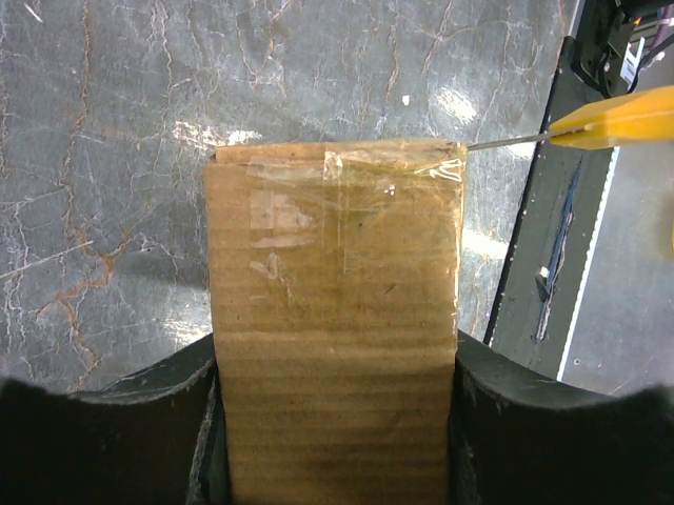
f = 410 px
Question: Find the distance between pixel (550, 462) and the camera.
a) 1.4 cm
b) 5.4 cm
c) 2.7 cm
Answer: b) 5.4 cm

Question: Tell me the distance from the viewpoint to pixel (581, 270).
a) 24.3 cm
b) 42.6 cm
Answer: b) 42.6 cm

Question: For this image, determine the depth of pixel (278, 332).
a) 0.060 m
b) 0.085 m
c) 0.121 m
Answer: b) 0.085 m

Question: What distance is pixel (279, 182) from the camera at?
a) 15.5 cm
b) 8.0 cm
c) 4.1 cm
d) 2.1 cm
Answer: b) 8.0 cm

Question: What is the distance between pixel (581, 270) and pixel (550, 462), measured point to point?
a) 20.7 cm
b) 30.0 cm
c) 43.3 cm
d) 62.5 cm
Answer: c) 43.3 cm

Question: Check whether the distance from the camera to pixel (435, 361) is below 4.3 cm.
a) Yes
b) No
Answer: b) No

